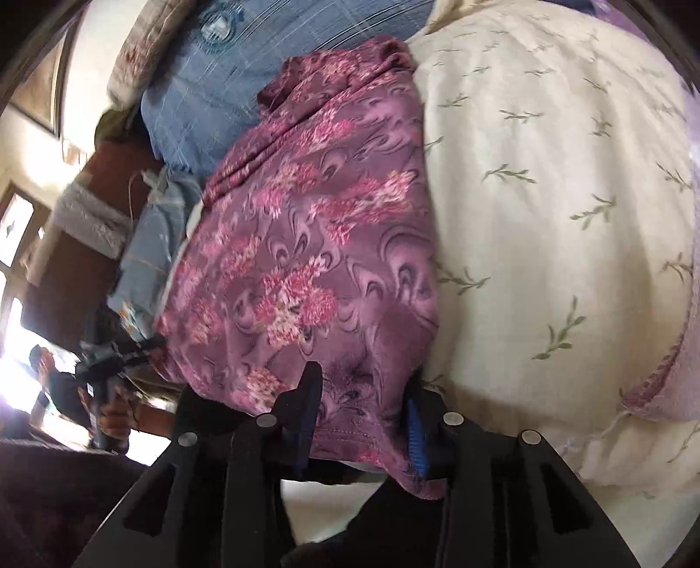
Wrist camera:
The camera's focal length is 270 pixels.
### How far is the light blue garment at <153, 245> from me, looking through this camera in meters?
0.584 m

### the camera and the bedspread at <547, 197> less than 0.2 m apart? Reply YES or NO.
YES

### Straight-line distance, the bedspread at <547, 197> to the light blue garment at <153, 245> in meters?
0.815 m

### Which one is closer up, pixel <514, 198> or pixel <532, 433>?
pixel <532, 433>

### What's the camera depth reading for pixel <422, 283> in meters?
0.111 m

### Depth check: is pixel <534, 215> in front of pixel <284, 175> from the camera's point of view? Reply YES or NO.
YES

